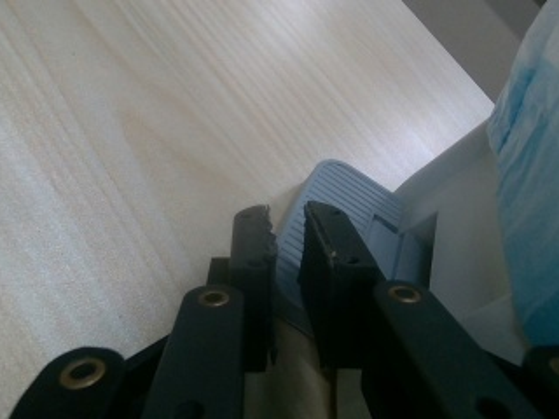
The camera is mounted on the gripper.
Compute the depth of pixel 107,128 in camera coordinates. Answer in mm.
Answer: Looks like 115 mm.
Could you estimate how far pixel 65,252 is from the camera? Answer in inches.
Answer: The depth is 3.6 in.
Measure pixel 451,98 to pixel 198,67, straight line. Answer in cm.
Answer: My estimate is 22.2 cm.
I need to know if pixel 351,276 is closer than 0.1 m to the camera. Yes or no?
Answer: yes
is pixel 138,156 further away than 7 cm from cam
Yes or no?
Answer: yes
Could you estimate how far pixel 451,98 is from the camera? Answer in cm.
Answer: The depth is 30.0 cm.
